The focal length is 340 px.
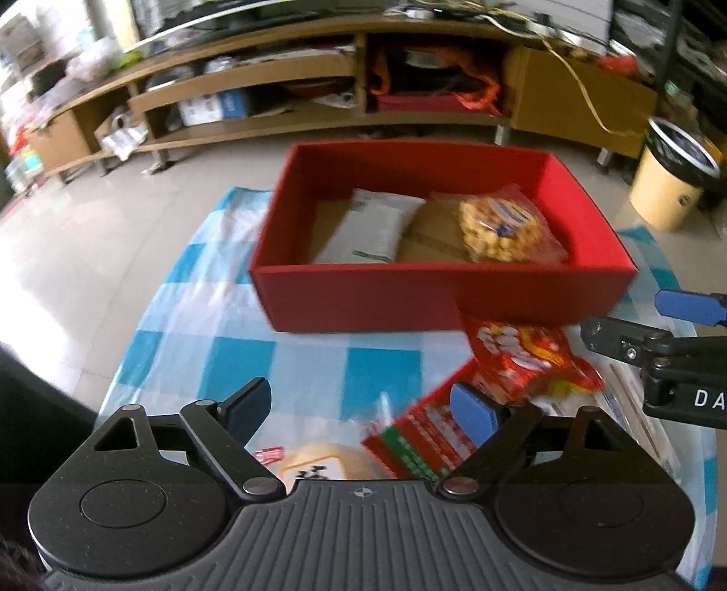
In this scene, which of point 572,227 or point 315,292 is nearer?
point 315,292

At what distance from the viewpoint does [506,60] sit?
2.261 ft

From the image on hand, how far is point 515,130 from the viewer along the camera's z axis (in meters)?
0.960

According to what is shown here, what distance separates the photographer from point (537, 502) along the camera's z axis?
5.0cm

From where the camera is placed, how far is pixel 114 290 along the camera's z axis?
675 mm

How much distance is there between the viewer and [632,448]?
0.200ft

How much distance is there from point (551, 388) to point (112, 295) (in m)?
0.876

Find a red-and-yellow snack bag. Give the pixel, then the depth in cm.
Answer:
(523, 359), 20.1 cm

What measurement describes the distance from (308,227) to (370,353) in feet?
0.483

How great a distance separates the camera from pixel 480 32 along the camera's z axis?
1.870 feet

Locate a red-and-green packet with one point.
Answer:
[423, 441]

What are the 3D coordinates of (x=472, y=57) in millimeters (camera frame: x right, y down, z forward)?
(290, -662, 684)

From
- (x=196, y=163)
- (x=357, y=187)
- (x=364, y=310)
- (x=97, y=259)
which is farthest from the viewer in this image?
(x=196, y=163)

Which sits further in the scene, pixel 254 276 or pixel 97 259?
pixel 97 259

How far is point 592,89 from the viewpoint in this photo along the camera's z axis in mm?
572

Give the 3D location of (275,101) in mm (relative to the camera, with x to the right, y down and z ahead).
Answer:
(-267, -634, 885)

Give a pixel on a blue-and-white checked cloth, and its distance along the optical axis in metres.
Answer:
(291,364), 0.244 metres

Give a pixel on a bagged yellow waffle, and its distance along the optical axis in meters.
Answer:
(500, 225), 0.271 meters

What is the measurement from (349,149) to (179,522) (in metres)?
0.337

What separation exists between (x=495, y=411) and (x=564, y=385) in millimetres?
136

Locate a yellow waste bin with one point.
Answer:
(673,182)

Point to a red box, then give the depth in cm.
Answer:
[436, 296], 22.1 cm

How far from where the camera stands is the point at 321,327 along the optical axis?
25.0cm
